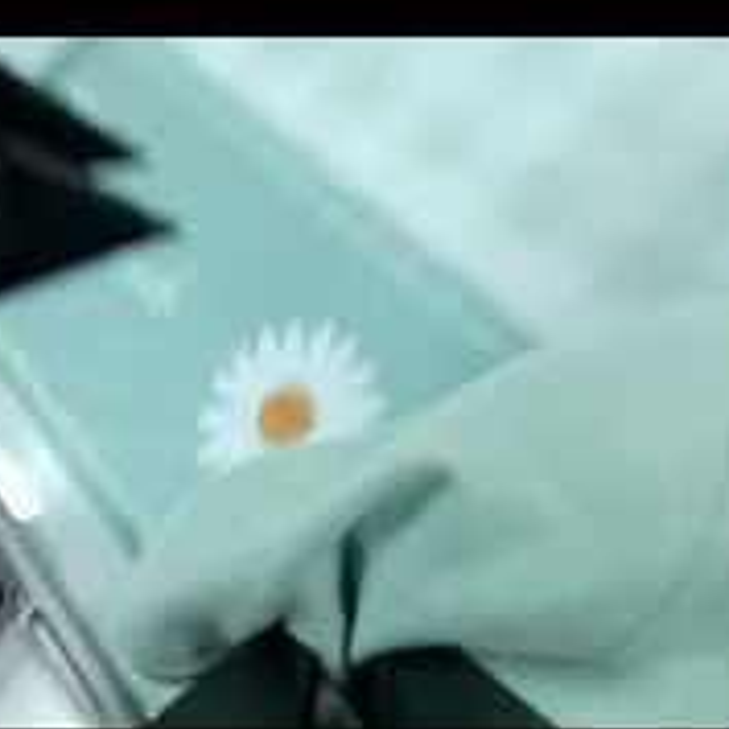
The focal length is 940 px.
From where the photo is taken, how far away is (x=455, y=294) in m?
0.56

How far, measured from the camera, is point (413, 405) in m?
0.54

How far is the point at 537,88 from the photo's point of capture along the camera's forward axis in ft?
1.92

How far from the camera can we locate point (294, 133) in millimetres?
647

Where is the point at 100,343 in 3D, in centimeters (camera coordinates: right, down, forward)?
(-18.4, -1.4, 65.7)

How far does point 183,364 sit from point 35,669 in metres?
0.22

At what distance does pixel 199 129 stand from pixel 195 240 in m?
0.09

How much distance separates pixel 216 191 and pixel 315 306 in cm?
12.8

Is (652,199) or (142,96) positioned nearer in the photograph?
(652,199)

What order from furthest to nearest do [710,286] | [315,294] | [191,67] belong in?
[191,67] → [315,294] → [710,286]

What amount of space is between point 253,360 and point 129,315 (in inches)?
4.42

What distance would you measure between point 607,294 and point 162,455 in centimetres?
29.1

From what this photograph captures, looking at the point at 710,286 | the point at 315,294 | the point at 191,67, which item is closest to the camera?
the point at 710,286

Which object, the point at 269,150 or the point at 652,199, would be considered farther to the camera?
the point at 269,150

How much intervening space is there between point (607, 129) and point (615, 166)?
0.084 ft

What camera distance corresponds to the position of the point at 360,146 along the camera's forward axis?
2.038 ft

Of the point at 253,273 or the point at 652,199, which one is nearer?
the point at 652,199

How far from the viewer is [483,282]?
0.55 meters

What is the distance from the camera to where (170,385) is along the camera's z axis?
24.39 inches

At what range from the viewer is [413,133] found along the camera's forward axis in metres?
0.61

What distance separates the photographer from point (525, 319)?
1.755 ft

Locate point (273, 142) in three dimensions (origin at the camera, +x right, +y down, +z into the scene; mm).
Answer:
(-62, -151, 653)

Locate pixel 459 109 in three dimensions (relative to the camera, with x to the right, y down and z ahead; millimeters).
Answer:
(58, -158, 601)
